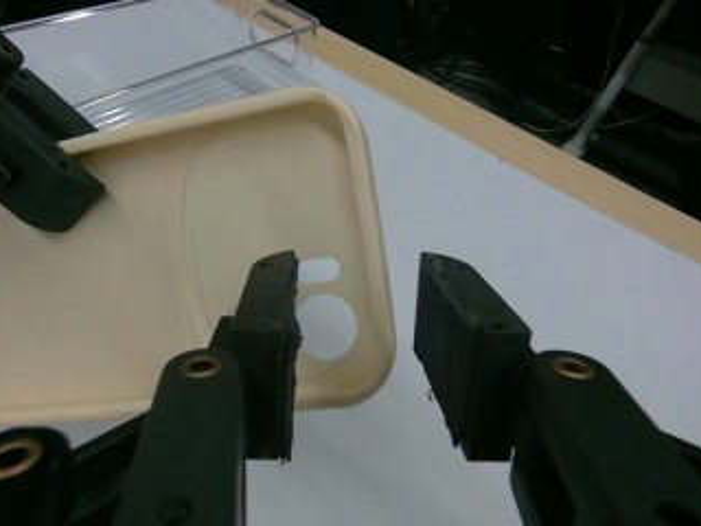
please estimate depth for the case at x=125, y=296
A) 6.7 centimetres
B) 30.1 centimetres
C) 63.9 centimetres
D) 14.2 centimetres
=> D
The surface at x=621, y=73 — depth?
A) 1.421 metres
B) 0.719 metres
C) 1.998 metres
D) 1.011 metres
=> A
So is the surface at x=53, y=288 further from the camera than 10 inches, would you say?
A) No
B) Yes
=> A
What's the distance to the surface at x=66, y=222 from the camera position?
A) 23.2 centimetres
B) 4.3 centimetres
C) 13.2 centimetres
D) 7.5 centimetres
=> C
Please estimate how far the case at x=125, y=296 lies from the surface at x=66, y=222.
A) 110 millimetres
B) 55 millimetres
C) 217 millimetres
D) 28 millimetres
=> D
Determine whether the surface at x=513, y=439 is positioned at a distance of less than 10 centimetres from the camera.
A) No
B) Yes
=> B
